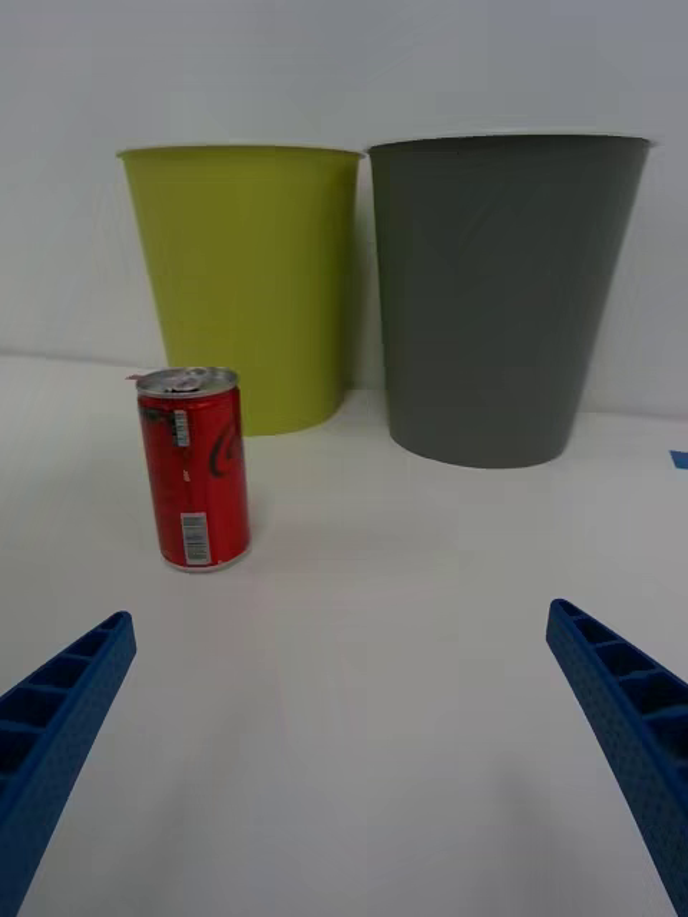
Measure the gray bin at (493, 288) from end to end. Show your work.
True size: about 22.6 cm
Endpoints: (509, 136), (509, 466)
Apparent size = 466 - 136 = 330 px
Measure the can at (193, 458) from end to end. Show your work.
True size: about 11.0 cm
Endpoints: (185, 368), (205, 569)
Apparent size = sqrt((205 - 185)^2 + (569 - 368)^2) = 202 px
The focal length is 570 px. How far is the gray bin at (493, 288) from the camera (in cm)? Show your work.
Distance = focal length * true size / apparent size = 570 * 22.6 / 330 = 39.0 cm
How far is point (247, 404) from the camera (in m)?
0.49
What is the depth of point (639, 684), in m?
0.12
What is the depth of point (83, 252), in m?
0.67
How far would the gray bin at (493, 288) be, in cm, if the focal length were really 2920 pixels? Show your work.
Distance = focal length * true size / apparent size = 2920 * 22.6 / 330 = 200.0 cm
